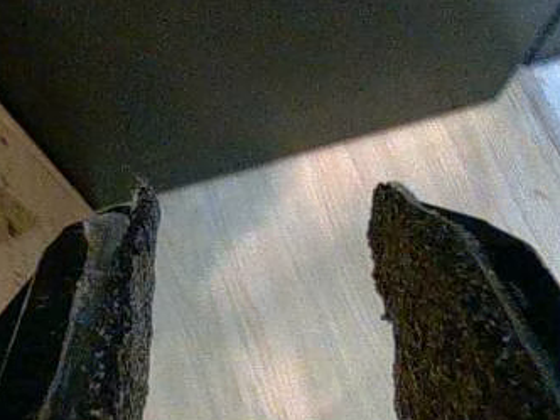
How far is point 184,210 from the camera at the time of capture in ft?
2.352

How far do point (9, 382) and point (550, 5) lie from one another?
26.81 inches

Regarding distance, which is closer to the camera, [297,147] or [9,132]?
[9,132]

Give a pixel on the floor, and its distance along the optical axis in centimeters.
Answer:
[282,274], 70.4 centimeters

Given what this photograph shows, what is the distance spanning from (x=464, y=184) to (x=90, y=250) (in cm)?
69.1

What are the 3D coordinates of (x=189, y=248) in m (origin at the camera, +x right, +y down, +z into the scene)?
(-0.095, 0.040, 0.708)

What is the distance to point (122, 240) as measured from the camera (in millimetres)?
84

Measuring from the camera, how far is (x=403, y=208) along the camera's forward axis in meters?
0.101

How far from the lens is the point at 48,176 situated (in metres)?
0.513

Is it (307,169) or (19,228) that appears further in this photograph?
(307,169)

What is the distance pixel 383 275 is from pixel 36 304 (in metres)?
0.057

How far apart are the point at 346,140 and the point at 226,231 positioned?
16.2 cm

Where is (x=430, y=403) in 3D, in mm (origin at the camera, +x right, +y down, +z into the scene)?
(19, 24, 91)

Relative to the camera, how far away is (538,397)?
0.224ft

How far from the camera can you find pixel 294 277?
70.4 centimetres

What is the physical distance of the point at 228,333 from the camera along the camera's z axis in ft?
2.254

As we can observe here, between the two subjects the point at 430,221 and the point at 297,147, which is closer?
the point at 430,221

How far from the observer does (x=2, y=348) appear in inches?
2.74
